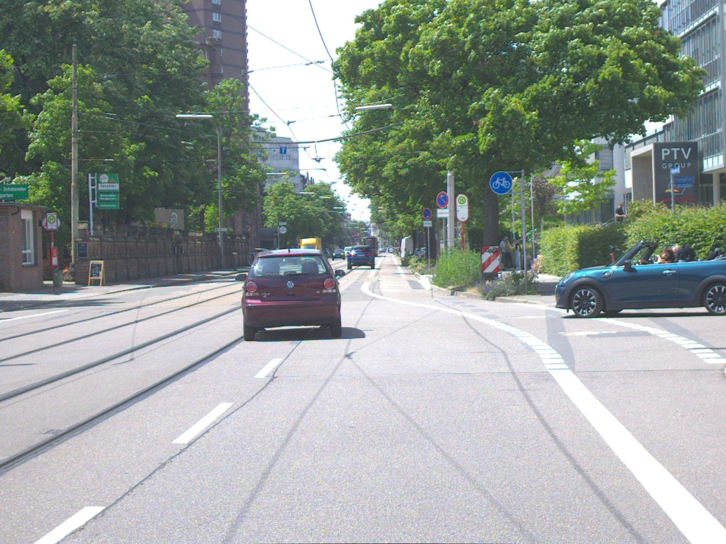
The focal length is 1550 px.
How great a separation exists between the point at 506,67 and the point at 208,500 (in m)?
33.9

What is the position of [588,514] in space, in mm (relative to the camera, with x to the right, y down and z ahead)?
(1320, 1413, 9106)

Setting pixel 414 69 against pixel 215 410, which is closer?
pixel 215 410

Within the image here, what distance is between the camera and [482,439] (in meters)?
12.5

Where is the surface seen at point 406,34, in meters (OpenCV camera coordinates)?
(1.25, -6.82, 44.85)

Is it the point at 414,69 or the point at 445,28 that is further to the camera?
the point at 414,69

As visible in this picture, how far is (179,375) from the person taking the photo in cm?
1937

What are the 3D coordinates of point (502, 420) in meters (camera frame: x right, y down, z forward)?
(1.26, 1.33, 14.03)

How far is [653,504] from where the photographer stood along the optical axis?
9.53 metres

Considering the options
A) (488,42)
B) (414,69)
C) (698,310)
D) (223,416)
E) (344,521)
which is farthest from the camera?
(414,69)

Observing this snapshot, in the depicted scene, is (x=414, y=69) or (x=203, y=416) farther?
(x=414, y=69)

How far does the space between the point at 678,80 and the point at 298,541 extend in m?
37.3

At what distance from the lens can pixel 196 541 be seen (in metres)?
8.19

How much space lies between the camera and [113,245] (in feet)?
240

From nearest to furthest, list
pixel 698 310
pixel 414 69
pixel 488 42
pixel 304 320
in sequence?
1. pixel 304 320
2. pixel 698 310
3. pixel 488 42
4. pixel 414 69

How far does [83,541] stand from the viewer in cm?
828

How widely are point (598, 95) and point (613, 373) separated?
2357cm

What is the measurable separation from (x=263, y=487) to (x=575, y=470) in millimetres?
2319

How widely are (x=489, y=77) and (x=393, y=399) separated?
30.0 metres

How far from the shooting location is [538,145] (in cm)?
4003

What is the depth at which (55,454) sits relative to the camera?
11799 millimetres

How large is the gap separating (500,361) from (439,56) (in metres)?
23.6

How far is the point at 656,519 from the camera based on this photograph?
893 centimetres
